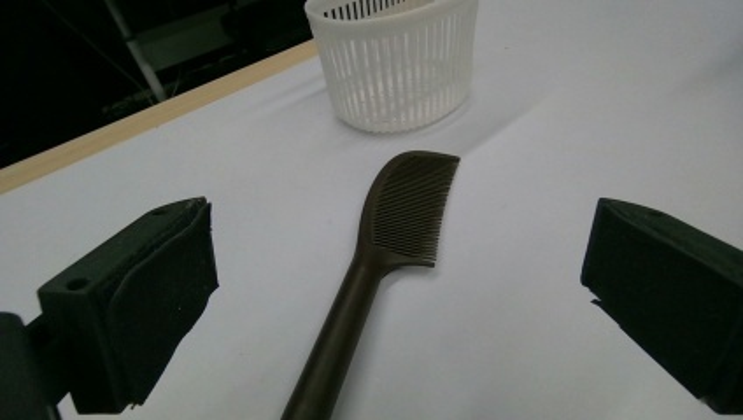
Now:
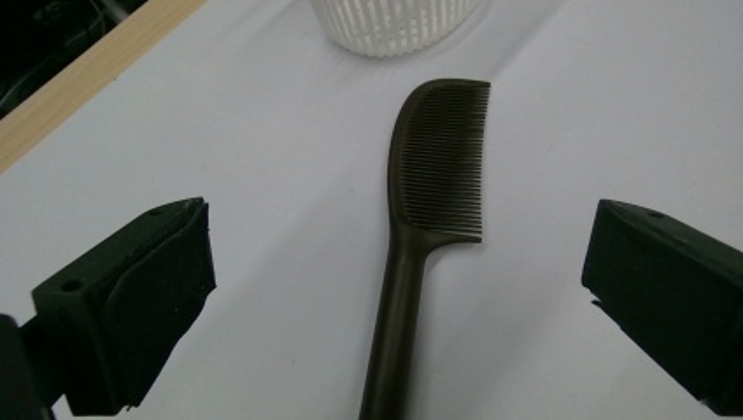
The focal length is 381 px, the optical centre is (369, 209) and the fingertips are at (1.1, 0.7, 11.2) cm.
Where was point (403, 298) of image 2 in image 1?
[356, 302]
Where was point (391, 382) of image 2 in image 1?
[327, 378]
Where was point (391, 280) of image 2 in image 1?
[348, 286]
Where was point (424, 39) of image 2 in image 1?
[413, 124]
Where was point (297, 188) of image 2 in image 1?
[283, 215]
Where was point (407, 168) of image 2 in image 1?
[380, 206]
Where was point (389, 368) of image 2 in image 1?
[328, 364]
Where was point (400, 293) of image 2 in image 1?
[353, 298]
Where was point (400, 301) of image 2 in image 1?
[352, 304]
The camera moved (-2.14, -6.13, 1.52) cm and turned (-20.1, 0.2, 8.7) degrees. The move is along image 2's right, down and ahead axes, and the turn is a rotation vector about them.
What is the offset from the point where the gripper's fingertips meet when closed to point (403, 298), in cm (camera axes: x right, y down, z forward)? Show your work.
Match in image 1: (356, 302)
Lens distortion: small
Corrected for the turn = (356, 302) rotated by (20.1, -0.2, -8.7) degrees = (359, 168)
Shift in y = 168 - 298 = -130 px
Pixels from centre = 168 - 209 = -41 px
Depth = (focal length * move down - pixels from centre * move ahead) / shift = (381 * (-6.13) - (-41) * 1.52) / (-130) = (-2335.53 - (-62.32)) / (-130) = -2273.21 / (-130) = 17.5 cm
Right of the camera = (x - centre x) * depth / focal length = (403 - 369) * 17.5 / 381 = 1.6 cm
Down from the camera = (y - centre y) * depth / focal length = (298 - 209) * 17.5 / 381 = 4.1 cm
Offset = (right, down, depth) - fingertips = (1.6, 4.1, 17.5) - (1.1, 0.7, 11.2) = (0.5, 3.4, 6.3) cm
Would closing now pinch that exact spot? no
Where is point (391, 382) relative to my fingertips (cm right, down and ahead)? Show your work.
Match in image 1: (327, 378)
Lens distortion: small
Corrected for the turn = (327, 378) rotated by (20.1, -0.2, -8.7) degrees = (343, 239)
Shift in y = 239 - 382 = -143 px
Pixels from centre = 239 - 209 = 30 px
Depth = (focal length * move down - pixels from centre * move ahead) / shift = (381 * (-6.13) - 30 * 1.52) / (-143) = (-2335.53 - 45.6) / (-143) = -2381.13 / (-143) = 16.7 cm
Right of the camera = (x - centre x) * depth / focal length = (391 - 369) * 16.7 / 381 = 1.0 cm
Down from the camera = (y - centre y) * depth / focal length = (382 - 209) * 16.7 / 381 = 7.6 cm
Offset = (right, down, depth) - fingertips = (1.0, 7.6, 16.7) - (1.1, 0.7, 11.2) = (-0.1, 6.9, 5.5) cm
Would closing now pinch that exact spot? no
